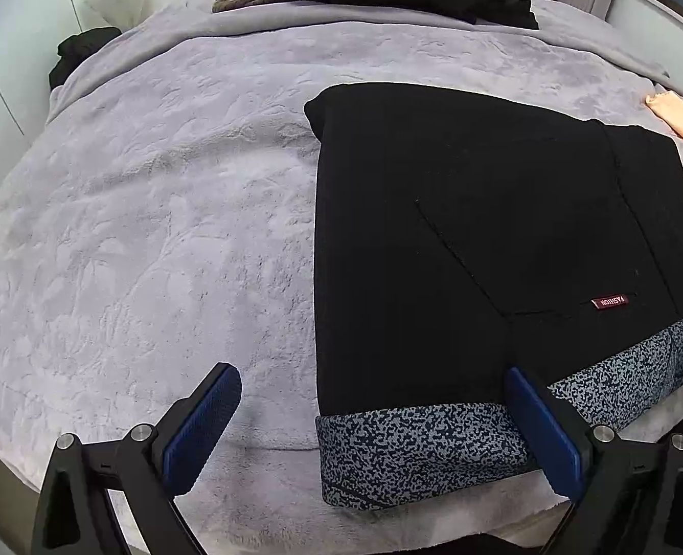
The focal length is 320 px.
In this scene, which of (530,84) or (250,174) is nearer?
(250,174)

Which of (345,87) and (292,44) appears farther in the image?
(292,44)

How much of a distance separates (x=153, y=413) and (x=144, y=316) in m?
0.055

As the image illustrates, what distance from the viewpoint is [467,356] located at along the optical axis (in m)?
0.105

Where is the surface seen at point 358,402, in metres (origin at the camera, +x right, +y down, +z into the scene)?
(0.005, 0.043, 0.101)

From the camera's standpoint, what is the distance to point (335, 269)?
4.76 inches

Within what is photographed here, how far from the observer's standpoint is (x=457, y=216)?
0.123 metres

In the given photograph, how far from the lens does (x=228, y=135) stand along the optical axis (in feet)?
0.707

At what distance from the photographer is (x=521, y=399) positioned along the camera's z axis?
0.286ft

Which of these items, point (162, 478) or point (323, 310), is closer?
point (162, 478)

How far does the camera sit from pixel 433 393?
10.0 cm

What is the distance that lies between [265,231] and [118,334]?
4.32 inches

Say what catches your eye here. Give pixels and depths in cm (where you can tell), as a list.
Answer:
- folded black pants (496, 232): 12.1 cm
- small red woven label (609, 303)
- lilac bed blanket (138, 232): 18.3 cm

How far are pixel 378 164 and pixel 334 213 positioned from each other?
3.1cm

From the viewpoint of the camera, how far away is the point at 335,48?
287 millimetres

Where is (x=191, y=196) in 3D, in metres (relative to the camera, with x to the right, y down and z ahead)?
(-0.104, -0.055, 0.194)

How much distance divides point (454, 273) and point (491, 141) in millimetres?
76

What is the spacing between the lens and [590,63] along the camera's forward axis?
0.303 m
